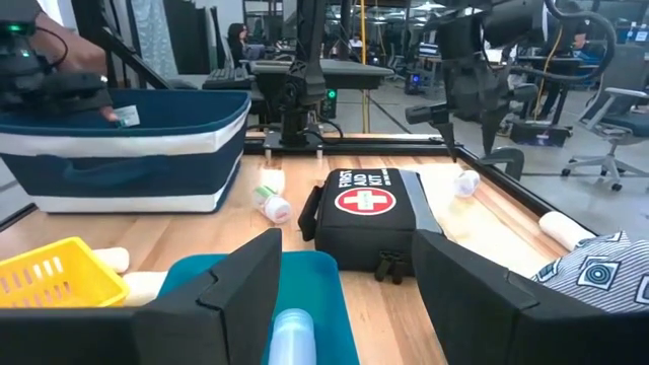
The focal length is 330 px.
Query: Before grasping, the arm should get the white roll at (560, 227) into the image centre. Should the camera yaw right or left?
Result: Right.
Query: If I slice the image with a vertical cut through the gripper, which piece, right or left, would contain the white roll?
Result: Right.
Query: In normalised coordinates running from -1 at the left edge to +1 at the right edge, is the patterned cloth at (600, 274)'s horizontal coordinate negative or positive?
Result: Positive.
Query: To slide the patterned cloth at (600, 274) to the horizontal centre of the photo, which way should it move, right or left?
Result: Left.
